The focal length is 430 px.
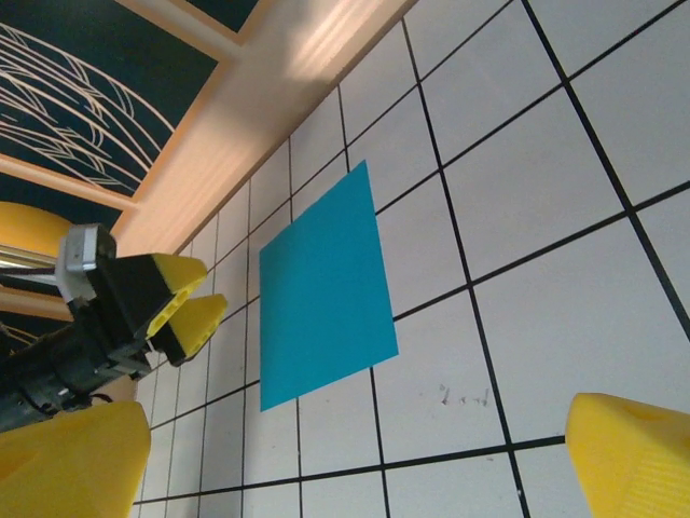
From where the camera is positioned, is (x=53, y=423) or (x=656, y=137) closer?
(x=53, y=423)

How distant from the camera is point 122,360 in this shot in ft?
0.976

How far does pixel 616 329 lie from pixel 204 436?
470 mm

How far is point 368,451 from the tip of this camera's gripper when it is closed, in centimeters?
24.3

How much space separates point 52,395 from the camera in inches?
12.19

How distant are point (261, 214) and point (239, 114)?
13.2 cm

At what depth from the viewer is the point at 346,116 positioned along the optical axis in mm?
457

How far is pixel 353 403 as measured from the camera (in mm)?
337

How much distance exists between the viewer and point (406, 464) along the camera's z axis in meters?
0.283

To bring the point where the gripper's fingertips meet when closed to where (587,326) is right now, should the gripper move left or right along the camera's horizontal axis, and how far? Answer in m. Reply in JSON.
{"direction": "right", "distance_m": 0.124}

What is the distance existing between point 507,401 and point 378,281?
142 millimetres

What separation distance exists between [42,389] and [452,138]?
0.358m

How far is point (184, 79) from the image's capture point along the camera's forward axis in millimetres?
505

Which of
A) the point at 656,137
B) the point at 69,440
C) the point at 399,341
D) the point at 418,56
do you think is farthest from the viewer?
the point at 418,56

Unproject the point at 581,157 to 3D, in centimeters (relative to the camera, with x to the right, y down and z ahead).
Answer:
(13.8, -6.2, 24.5)

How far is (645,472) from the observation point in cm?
7.0

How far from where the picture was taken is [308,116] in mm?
523

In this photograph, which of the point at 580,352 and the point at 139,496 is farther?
the point at 139,496

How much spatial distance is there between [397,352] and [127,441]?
24.5 cm

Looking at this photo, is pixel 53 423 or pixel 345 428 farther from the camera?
pixel 345 428

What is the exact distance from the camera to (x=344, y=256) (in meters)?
0.396

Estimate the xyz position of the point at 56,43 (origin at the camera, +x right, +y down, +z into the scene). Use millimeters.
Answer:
(-313, -239, 458)

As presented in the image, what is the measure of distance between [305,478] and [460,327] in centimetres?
19.3

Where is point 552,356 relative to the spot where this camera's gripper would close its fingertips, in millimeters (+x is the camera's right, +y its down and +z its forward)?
(110, 16, 136)

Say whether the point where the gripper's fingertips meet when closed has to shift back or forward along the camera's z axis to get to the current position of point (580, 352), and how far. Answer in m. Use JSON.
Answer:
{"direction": "forward", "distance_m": 0.126}

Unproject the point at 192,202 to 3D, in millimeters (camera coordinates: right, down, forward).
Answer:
(-249, -100, 695)

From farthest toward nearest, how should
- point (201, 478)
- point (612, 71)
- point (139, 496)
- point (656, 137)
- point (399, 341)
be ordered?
point (139, 496), point (201, 478), point (399, 341), point (612, 71), point (656, 137)
